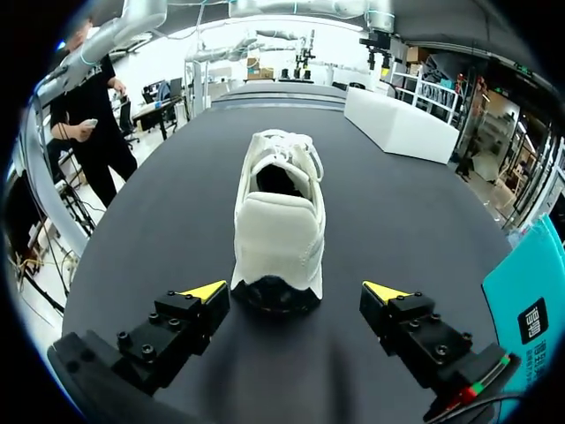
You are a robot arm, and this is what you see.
**Question:** What's the range from the camera to the shoe @ (x=276, y=222)? Use a full sentence.
**Answer:** Seen from the camera, the shoe @ (x=276, y=222) lies at a depth of 10.0 centimetres.

**Question:** How far apart, point to point, are the shoe @ (x=276, y=222) and the surface at (x=374, y=338)? Use a full sentence.
**Answer:** Taking depth into account, the shoe @ (x=276, y=222) and the surface at (x=374, y=338) are 15.4 centimetres apart.

**Question:** Depth ordering question: the surface at (x=344, y=74) in front of the surface at (x=305, y=133) relative to the camera?
**Answer:** nope

**Question:** Do you think the surface at (x=275, y=241) or the surface at (x=342, y=60) is closer to the camera? Use a full sentence.
**Answer:** Looking at the surface at (x=275, y=241) and the surface at (x=342, y=60), the camera sits closer to the surface at (x=275, y=241).

**Question:** Depth estimate for the surface at (x=316, y=58), please. Use a full sentence.
**Answer:** The camera is separated from the surface at (x=316, y=58) by 271.0 centimetres.

**Question:** Compute the depth of the surface at (x=322, y=178) in camera coordinates. Tell me briefly.
**Answer:** The depth of the surface at (x=322, y=178) is 32.9 centimetres.

**Question:** Tell me the distance from the camera to the surface at (x=374, y=338). Use a full sentence.
**Answer:** The z-distance from the camera to the surface at (x=374, y=338) is 14.3 centimetres.

